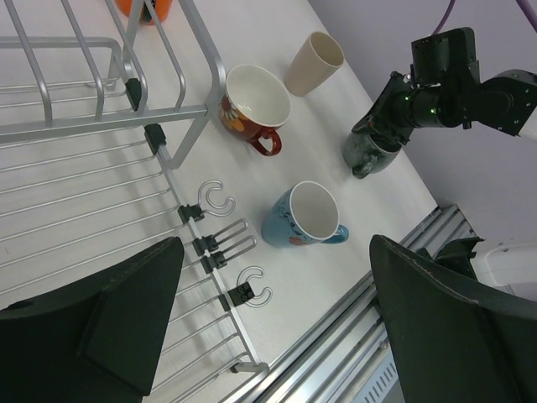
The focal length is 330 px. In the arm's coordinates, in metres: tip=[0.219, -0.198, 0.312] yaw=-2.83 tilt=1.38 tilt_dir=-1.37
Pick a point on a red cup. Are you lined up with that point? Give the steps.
Red cup: at (252, 101)
Going straight down, the gripper lands at: (152, 320)
Offset right in the picture ≈ 0.096 m
Offset up in the picture ≈ 0.350 m
Picture right, in the arm's axes = (cos(yaw), sin(yaw)) = (cos(-2.83), sin(-2.83)) = (-0.952, -0.307)
Picture up, in the arm's axes = (-sin(yaw), cos(yaw)) = (0.307, -0.952)
Move = offset right * picture right + offset up * picture up = 0.096 * (-0.952, -0.307) + 0.350 * (0.307, -0.952) = (0.016, -0.363) m
Target = tip + move = (0.219, -0.198) + (0.016, -0.363) = (0.235, -0.561) m
Distance to move = sqrt(0.016^2 + (-0.363)^2) = 0.363 m
Lined up (within 0.02 m)? 0.363 >= 0.02, so no
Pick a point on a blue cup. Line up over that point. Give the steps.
Blue cup: at (302, 214)
Going straight down, the gripper lands at: (152, 320)
Offset right in the picture ≈ 0.178 m
Offset up in the picture ≈ 0.155 m
Picture right, in the arm's axes = (cos(yaw), sin(yaw)) = (cos(-2.83), sin(-2.83)) = (-0.952, -0.307)
Picture up, in the arm's axes = (-sin(yaw), cos(yaw)) = (0.307, -0.952)
Move = offset right * picture right + offset up * picture up = 0.178 * (-0.952, -0.307) + 0.155 * (0.307, -0.952) = (-0.122, -0.202) m
Target = tip + move = (0.219, -0.198) + (-0.122, -0.202) = (0.097, -0.400) m
Distance to move = sqrt((-0.122)^2 + (-0.202)^2) = 0.236 m
Lined up to begin with (within 0.02 m)? 0.236 >= 0.02, so no
